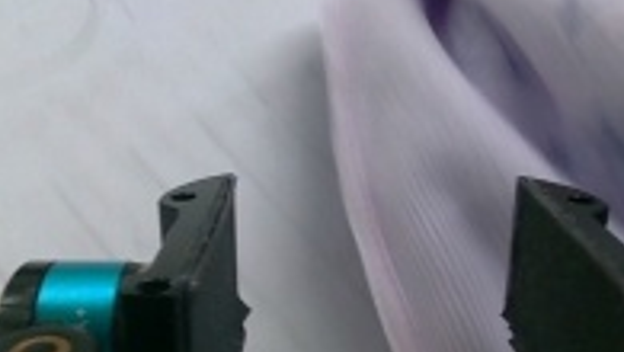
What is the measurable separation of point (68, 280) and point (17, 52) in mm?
112

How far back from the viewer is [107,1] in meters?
0.192

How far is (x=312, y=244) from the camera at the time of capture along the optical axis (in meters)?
0.159

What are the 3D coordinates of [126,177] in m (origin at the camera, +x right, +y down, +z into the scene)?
(-0.042, 0.000, 0.158)

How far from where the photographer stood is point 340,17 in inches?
7.40

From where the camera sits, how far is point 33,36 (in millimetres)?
177

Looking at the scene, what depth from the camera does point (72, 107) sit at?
0.166 metres

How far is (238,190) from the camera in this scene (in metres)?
0.164

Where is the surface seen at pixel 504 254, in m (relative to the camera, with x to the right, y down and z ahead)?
(0.039, 0.016, 0.141)

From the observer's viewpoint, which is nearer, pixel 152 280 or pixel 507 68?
pixel 152 280

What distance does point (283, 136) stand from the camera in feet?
0.584

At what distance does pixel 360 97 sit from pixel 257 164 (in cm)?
3.0

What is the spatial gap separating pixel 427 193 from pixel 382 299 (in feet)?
0.093

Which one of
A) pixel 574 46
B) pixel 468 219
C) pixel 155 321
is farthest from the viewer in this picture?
pixel 574 46

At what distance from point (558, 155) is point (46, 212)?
12.6cm

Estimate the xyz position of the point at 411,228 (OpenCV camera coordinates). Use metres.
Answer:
(0.021, 0.011, 0.150)

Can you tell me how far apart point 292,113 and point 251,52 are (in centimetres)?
2.4

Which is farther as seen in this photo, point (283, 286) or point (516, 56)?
point (516, 56)

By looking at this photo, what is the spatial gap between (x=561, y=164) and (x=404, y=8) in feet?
0.191

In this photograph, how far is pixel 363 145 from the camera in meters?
0.166

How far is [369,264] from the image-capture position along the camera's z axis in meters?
0.145

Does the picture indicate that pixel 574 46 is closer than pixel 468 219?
No

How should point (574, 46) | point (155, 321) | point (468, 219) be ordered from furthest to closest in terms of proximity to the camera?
point (574, 46) → point (468, 219) → point (155, 321)
